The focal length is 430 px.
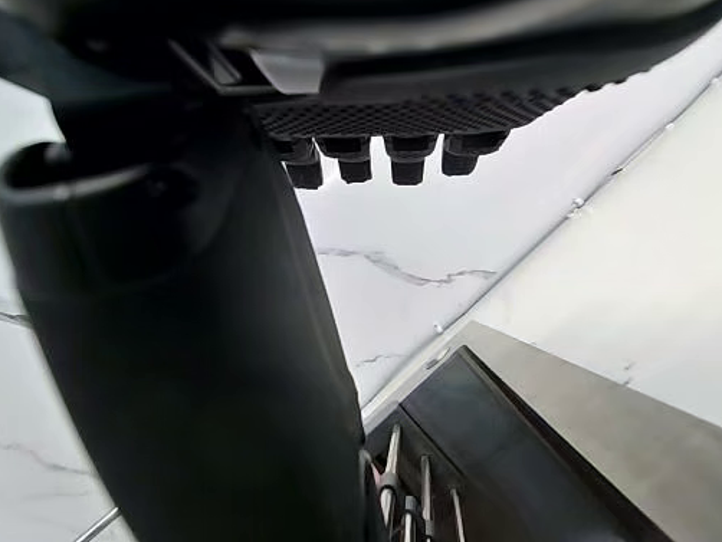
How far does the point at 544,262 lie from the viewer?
0.464 metres

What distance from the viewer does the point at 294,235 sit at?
68 mm

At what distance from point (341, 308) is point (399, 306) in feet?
0.218

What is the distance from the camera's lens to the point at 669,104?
1.522ft

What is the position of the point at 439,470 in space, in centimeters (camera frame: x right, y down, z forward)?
(5.6, 14.4, 31.9)

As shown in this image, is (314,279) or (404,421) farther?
(404,421)

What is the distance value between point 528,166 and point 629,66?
0.461 metres

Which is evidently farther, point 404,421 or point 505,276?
point 505,276

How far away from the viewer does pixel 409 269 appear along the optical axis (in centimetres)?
49.6

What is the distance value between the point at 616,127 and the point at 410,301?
1.004 ft

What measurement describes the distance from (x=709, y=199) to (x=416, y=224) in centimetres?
29.6

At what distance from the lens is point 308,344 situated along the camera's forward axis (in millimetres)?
67

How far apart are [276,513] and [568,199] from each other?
496 mm

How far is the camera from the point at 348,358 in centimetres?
50.2

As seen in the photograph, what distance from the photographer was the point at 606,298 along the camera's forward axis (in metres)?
0.423

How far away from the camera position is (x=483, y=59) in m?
0.053

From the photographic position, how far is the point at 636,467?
4.65 inches

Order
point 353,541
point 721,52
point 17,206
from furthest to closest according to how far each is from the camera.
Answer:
point 721,52 > point 353,541 > point 17,206

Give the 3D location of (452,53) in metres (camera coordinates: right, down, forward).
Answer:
(0.011, -0.027, 0.052)

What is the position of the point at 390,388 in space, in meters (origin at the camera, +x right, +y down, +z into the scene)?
(0.032, 0.130, 0.489)

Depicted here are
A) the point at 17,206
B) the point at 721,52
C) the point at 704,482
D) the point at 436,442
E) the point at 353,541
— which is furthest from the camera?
the point at 721,52

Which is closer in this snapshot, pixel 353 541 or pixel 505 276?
pixel 353 541

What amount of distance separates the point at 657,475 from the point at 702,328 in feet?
1.314
